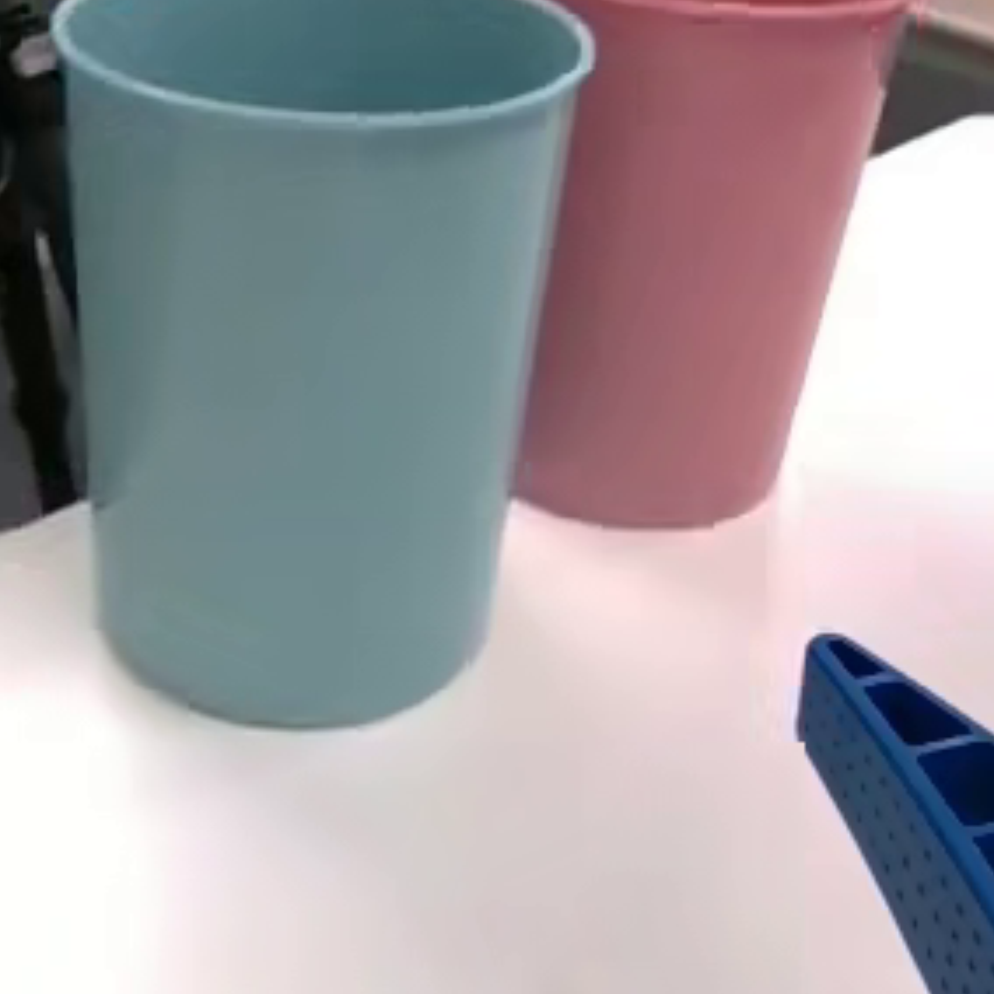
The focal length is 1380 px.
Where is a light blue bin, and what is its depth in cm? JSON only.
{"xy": [320, 348], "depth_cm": 38.3}
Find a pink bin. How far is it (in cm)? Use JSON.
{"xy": [705, 208], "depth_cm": 49.0}
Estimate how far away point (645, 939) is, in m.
0.390
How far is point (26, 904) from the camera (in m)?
0.398
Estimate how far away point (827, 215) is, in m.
0.519
